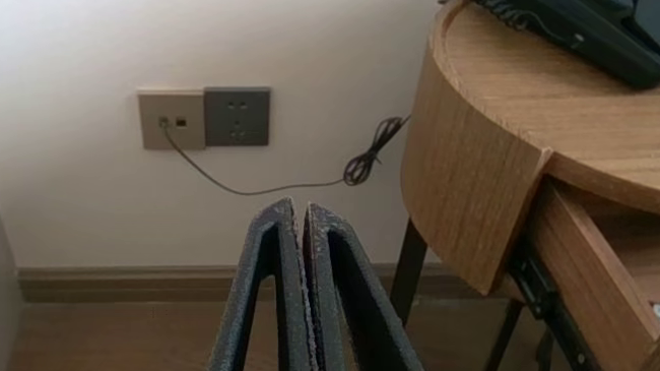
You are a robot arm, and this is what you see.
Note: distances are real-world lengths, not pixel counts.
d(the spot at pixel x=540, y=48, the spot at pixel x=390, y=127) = 340 mm
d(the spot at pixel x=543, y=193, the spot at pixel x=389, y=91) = 421 mm
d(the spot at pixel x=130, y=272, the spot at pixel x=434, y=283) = 529 mm
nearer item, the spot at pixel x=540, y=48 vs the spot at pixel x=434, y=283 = the spot at pixel x=540, y=48
